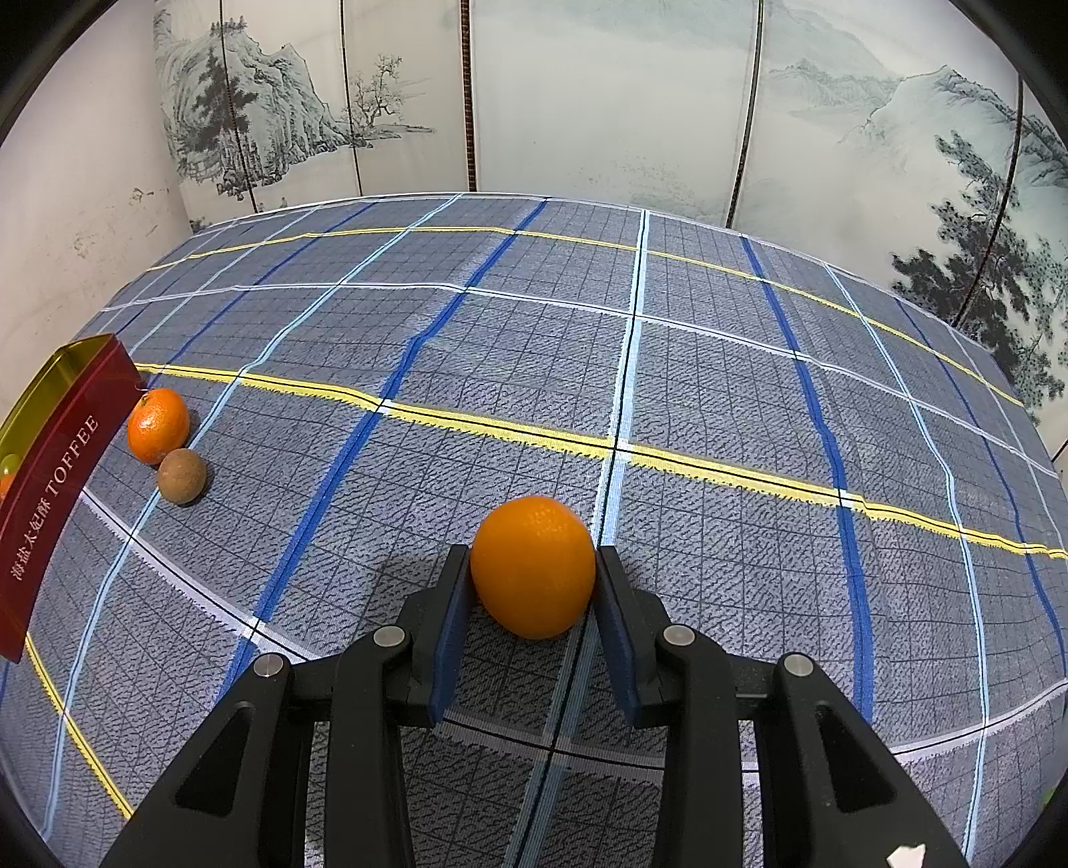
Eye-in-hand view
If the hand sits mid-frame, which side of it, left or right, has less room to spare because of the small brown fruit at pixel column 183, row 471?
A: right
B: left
B
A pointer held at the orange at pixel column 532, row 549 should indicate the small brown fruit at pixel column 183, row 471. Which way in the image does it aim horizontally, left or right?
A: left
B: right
A
